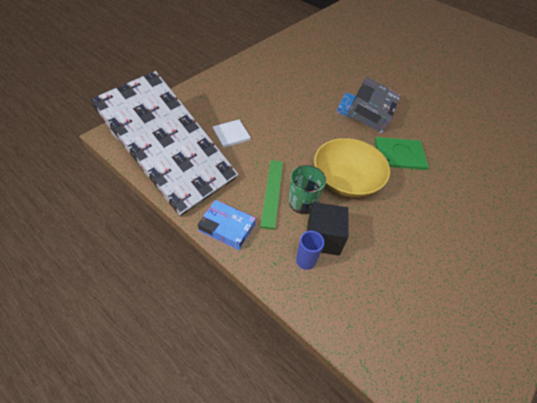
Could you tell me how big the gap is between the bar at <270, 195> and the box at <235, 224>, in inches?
0.3

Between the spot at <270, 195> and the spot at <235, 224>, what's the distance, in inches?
3.6

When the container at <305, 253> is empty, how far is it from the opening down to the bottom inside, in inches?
2.2

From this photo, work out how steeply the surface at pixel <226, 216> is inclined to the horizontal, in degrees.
0

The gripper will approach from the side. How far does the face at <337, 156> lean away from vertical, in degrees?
47

